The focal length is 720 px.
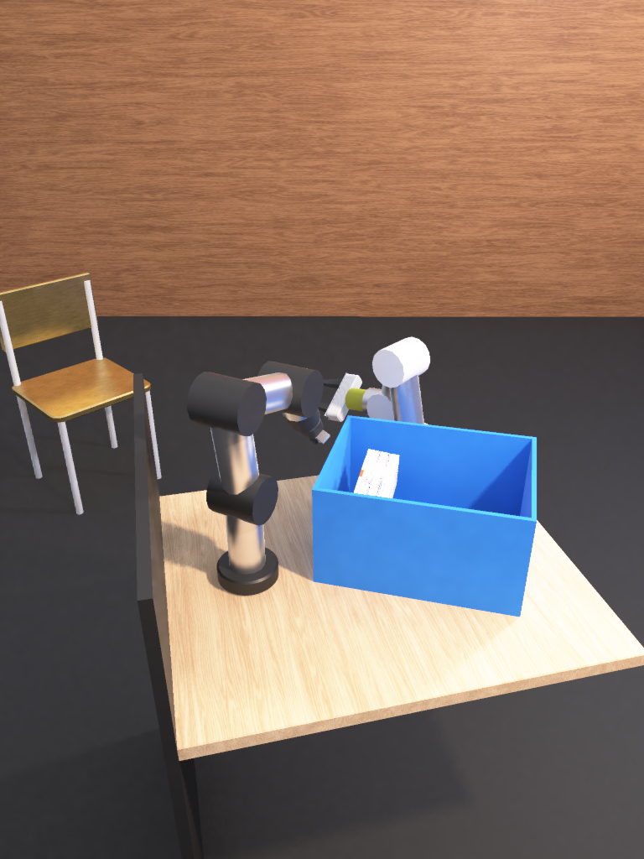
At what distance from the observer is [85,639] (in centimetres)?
236.4

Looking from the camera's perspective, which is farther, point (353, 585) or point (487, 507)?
point (487, 507)

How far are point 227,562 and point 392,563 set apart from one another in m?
0.328

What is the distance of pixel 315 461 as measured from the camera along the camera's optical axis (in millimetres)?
3326

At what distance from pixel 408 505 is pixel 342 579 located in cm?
23.0

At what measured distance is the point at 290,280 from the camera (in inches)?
192.19

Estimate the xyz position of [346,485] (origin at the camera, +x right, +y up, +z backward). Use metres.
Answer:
(0.056, -0.125, -1.612)

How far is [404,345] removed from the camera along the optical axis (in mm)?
1596

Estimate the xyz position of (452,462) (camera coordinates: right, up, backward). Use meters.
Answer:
(0.282, -0.072, -1.555)

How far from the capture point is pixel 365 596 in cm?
139.3

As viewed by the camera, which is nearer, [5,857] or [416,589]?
[416,589]

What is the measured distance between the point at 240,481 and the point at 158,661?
1.245 ft

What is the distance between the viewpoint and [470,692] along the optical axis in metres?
1.198

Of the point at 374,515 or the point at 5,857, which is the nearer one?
the point at 374,515

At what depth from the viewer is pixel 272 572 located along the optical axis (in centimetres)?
140.4

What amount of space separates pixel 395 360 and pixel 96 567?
5.376ft

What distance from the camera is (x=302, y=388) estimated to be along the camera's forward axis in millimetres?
1330

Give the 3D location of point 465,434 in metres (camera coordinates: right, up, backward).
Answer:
(0.303, -0.010, -1.514)

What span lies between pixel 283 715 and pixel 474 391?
119.17 inches

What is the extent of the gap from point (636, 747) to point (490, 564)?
1.106 metres

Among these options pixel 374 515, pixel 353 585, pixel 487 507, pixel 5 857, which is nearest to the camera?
pixel 374 515

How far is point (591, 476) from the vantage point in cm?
320.3

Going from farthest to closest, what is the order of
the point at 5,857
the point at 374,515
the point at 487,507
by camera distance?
the point at 5,857 → the point at 487,507 → the point at 374,515
